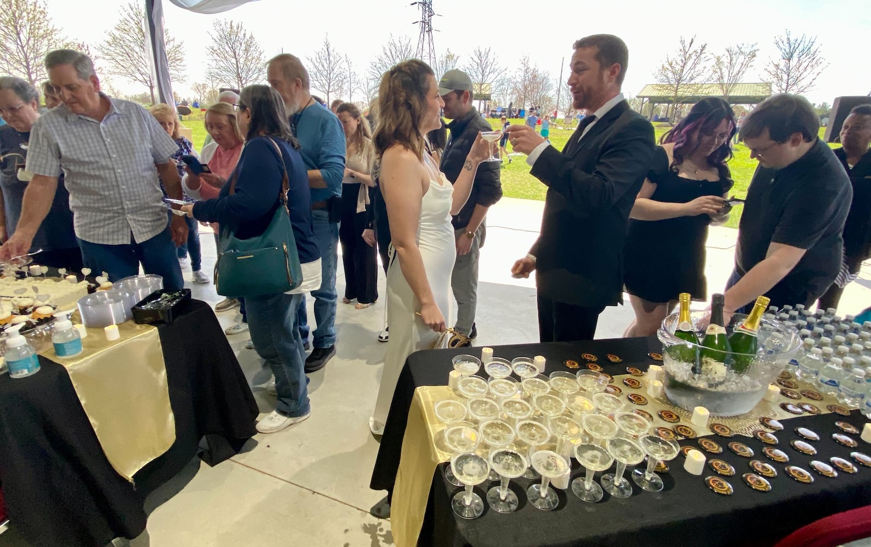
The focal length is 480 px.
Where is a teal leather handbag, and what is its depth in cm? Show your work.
Pixel: (261, 253)
Edges: (243, 295), (283, 156)
Apparent size = √((283 − 243)² + (295 − 156)²) = 145 px
Actual size ≈ 58.4 cm
Distance from the camera = focal length × actual size / apparent size = 480 × 58.4 / 145 = 193.3 cm
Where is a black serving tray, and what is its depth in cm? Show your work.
Pixel: (160, 313)
Edges: (133, 317), (190, 298)
Apparent size = √((190 − 133)² + (317 − 298)²) = 60 px
Actual size ≈ 21.6 cm
Distance from the camera = focal length × actual size / apparent size = 480 × 21.6 / 60 = 172.8 cm
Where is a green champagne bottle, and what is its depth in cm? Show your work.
Pixel: (715, 342)
Edges: (712, 377), (718, 294)
Apparent size = √((718 − 712)² + (377 − 294)²) = 83 px
Actual size ≈ 22.4 cm
Distance from the camera = focal length × actual size / apparent size = 480 × 22.4 / 83 = 129.5 cm
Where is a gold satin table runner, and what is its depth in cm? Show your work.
Pixel: (124, 394)
Edges: (102, 329), (143, 465)
Apparent size = √((143 − 102)² + (465 − 329)²) = 142 px
Actual size ≈ 48.1 cm
Distance from the camera = focal length × actual size / apparent size = 480 × 48.1 / 142 = 162.6 cm
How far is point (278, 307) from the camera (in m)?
2.060
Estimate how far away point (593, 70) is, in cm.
163.7
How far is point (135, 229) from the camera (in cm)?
234.1
